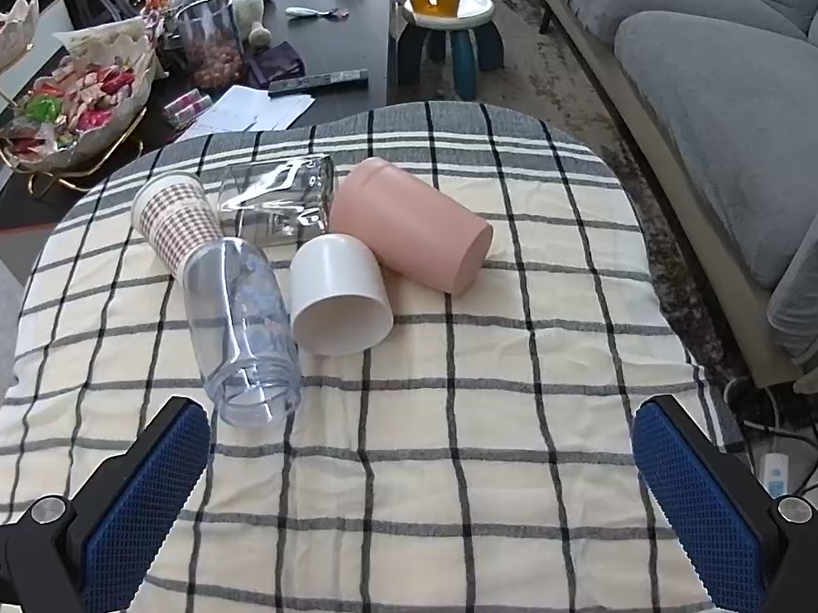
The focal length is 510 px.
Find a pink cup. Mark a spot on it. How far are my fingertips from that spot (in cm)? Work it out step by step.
Where the fingertips would meet: at (425, 396), depth ≈ 12.9 cm
Pink cup: at (415, 229), depth ≈ 35.2 cm
Forward = object depth - fingertip depth = 35.2 - 12.9 = 22.3 cm
Right of the fingertips ≈ -0.5 cm
Down from the fingertips ≈ -5.4 cm
Total distance = sqrt(forward^2 + right^2 + down^2) = sqrt(22.3^2 + (-0.5)^2 + (-5.4)^2) = 22.9 cm
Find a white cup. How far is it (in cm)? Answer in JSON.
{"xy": [337, 289], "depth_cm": 31.6}
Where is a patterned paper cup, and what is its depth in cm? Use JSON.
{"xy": [175, 218], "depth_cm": 37.4}
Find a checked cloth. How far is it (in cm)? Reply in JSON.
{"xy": [443, 562], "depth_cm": 26.1}
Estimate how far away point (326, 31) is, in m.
0.924
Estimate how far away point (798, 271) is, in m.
0.486
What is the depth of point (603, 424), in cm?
31.1
